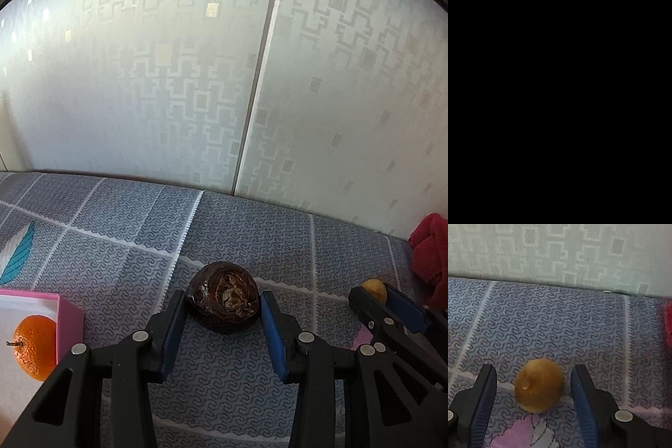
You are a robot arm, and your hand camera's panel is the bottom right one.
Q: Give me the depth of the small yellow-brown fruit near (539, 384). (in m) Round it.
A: 0.12
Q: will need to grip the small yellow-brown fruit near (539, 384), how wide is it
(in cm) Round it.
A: 3
